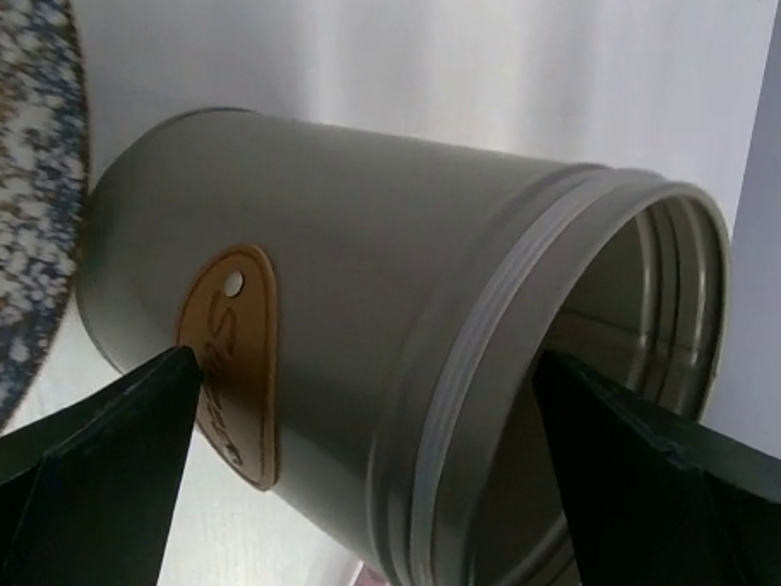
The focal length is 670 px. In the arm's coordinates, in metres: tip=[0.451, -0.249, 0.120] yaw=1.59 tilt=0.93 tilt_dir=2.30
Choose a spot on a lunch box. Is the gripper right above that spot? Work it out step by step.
Lunch box: at (341, 288)
Going straight down, the gripper lands at: (144, 263)
Gap right in the picture ≈ -0.016 m, ignoring height (the point only appears right of the landing spot because of the viewpoint)
Gap up in the picture ≈ 0.023 m, ignoring height (the point only appears below the landing spot because of the viewpoint)
Picture right, in the arm's axes = (cos(yaw), sin(yaw)) = (cos(1.59), sin(1.59)) = (-0.019, 1.000)
Picture up, in the arm's axes = (-sin(yaw), cos(yaw)) = (-1.000, -0.019)
Move = gap right × picture right + gap up × picture up = -0.016 × (-0.019, 1.000) + 0.023 × (-1.000, -0.019) = (-0.023, -0.016) m
Goal = tip + move = (0.451, -0.249) + (-0.023, -0.016) = (0.428, -0.265) m
Length of the move = √((-0.023)² + (-0.016)²) = 0.028 m
Lined up (within 0.02 m)? 0.028 ≥ 0.02, so no
